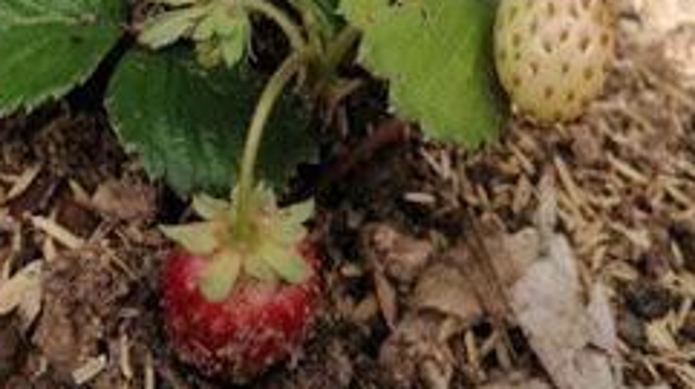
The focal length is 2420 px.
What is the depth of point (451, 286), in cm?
44.7
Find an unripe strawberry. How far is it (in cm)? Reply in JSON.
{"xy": [555, 36], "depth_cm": 37.4}
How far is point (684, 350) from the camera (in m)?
0.450
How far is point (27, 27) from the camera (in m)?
0.434
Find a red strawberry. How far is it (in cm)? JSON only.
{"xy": [240, 292], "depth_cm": 40.1}
